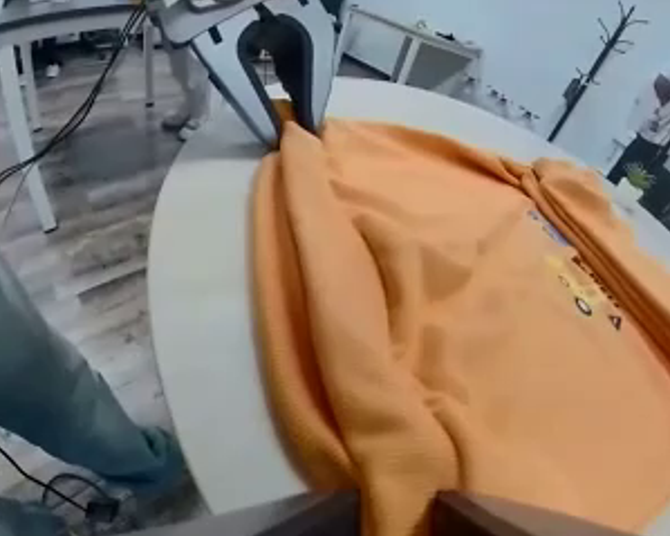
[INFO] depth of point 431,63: 351.2 centimetres
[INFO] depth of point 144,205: 145.6 centimetres
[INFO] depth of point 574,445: 11.2 centimetres
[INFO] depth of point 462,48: 292.2 centimetres
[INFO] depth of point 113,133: 189.5 centimetres
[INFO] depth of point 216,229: 19.2 centimetres
